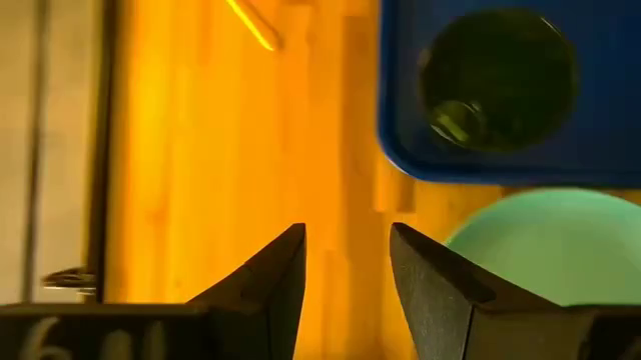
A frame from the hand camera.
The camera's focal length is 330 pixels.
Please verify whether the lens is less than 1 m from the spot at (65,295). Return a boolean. true
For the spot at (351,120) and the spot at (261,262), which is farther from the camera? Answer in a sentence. That would be the spot at (351,120).
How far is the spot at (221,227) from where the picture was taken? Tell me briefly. Approximately 0.412 m.
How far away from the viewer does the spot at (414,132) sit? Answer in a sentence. The depth is 0.358 m.
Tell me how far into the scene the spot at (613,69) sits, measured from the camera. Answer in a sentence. The depth is 0.320 m.
